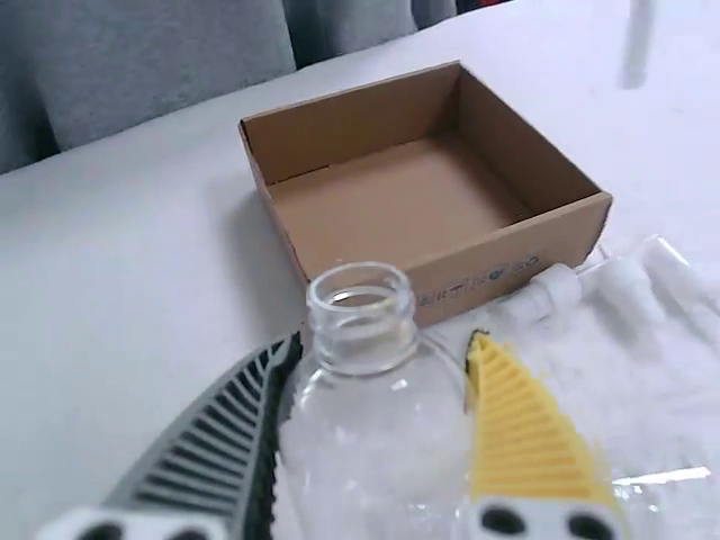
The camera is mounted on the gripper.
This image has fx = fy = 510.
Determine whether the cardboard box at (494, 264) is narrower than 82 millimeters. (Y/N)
N

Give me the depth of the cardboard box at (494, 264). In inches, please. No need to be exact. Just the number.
10

